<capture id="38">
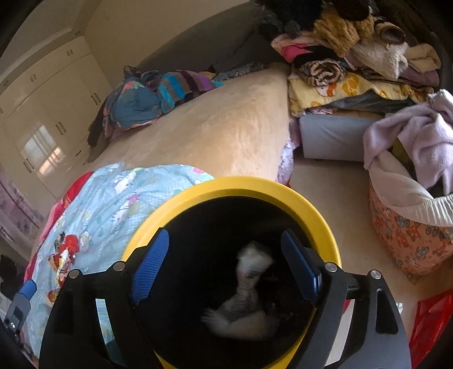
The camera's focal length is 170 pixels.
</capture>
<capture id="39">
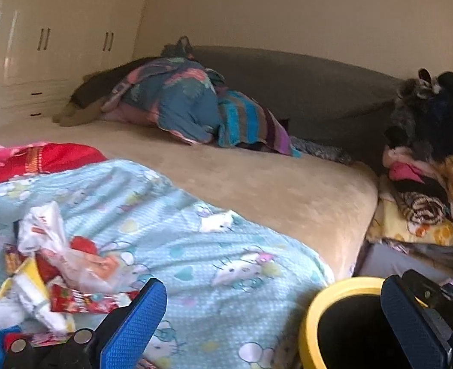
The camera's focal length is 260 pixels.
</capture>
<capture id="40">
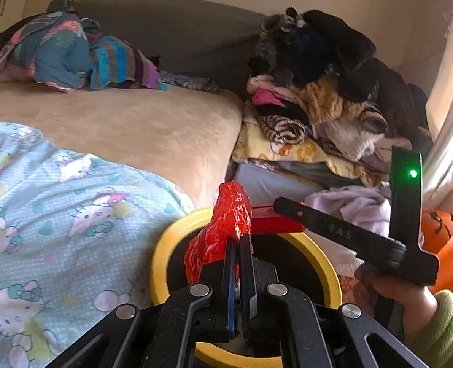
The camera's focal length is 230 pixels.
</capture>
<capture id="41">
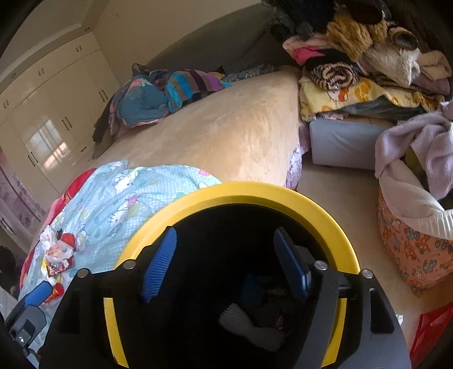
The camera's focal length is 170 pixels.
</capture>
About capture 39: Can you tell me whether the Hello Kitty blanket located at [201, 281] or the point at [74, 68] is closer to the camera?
Hello Kitty blanket located at [201, 281]
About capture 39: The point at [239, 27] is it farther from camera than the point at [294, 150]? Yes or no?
yes
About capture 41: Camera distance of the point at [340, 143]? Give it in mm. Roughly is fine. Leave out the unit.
617
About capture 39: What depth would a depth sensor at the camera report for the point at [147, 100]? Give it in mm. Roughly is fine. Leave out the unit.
1200
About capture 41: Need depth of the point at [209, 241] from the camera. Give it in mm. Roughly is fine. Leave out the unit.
234
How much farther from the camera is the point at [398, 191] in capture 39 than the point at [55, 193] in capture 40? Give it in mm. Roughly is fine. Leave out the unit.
617
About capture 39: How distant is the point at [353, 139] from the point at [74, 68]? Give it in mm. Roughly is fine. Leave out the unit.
2718
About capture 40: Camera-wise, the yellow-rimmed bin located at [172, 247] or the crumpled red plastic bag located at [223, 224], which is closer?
crumpled red plastic bag
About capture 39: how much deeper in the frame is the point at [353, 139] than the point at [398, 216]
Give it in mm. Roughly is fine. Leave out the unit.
573
